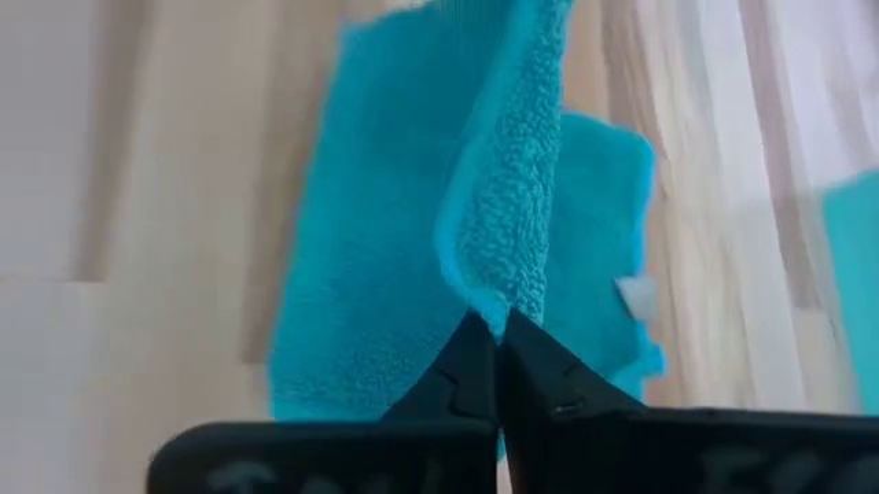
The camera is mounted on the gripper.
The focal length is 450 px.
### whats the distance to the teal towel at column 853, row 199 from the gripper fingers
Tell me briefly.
Approximately 32.8 cm.

